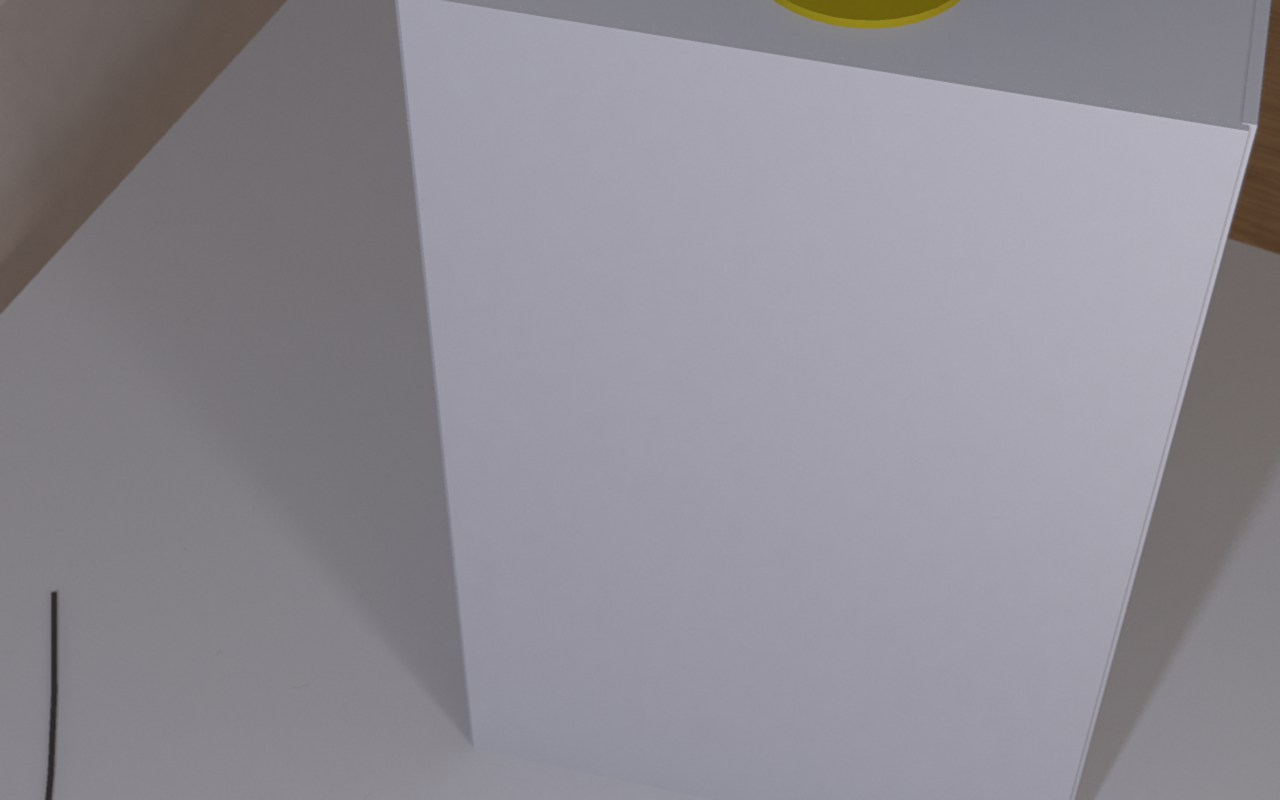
> So how far away from us is the point at (1068, 217) in this picture?
(A) 0.172 m (B) 0.893 m (C) 0.298 m (D) 0.516 m
(B)
> How far does the point at (306, 708) sit from the point at (1142, 372)?
(A) 0.127 m (B) 0.578 m (C) 0.271 m (D) 0.059 m
(B)
> Quick one: depth of the point at (497, 675)?
(A) 2.313 m (B) 1.239 m
(B)
> camera to the point at (445, 532) longer than camera to the point at (1142, 372)?
(A) No (B) Yes
(B)
> What is the true 3D distance from the point at (695, 419) to the point at (497, 675)?
(A) 0.265 m (B) 0.121 m
(A)
> the depth at the point at (695, 419)?
(A) 0.336 m (B) 0.591 m (C) 0.191 m (D) 1.039 m
(D)
> Find the depth of the point at (921, 37).
(A) 3.988 m (B) 1.868 m (C) 0.875 m
(C)
> camera to the point at (306, 708) distance pls
(A) 2.581 m (B) 0.675 m (C) 1.319 m (D) 0.345 m
(C)
